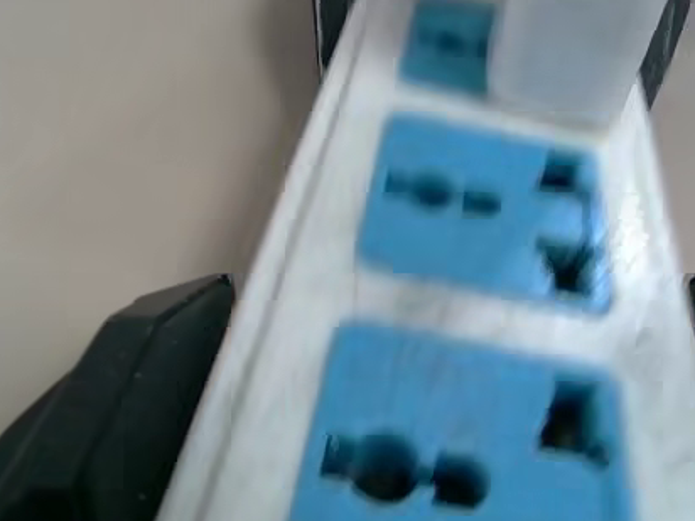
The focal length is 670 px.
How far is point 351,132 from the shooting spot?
98 millimetres

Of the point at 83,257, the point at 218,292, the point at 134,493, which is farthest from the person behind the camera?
the point at 83,257

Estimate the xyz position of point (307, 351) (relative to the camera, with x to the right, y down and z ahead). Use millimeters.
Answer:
(-4, 10, 74)

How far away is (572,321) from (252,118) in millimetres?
101

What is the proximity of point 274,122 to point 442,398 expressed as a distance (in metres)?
0.103

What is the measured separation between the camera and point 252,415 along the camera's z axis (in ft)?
0.225

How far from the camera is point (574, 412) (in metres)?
0.076

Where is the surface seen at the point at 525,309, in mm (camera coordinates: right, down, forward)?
(21, 6, 79)

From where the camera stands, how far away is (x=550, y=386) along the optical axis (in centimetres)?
7.2

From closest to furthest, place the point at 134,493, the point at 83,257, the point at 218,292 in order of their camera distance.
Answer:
the point at 134,493, the point at 218,292, the point at 83,257

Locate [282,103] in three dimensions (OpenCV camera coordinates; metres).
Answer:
(-0.016, -0.038, 0.163)

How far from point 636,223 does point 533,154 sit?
0.059ft

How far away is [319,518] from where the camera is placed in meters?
0.062

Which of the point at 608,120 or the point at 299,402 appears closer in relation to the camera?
the point at 299,402

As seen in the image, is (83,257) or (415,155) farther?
(83,257)

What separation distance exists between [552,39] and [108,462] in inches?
3.12

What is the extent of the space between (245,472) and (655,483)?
41mm

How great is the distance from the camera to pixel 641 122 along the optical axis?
0.345ft

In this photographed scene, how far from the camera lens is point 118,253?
126 millimetres

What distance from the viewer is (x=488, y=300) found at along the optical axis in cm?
7.9

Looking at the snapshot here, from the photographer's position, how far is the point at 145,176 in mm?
140

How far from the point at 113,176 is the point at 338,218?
0.071 meters
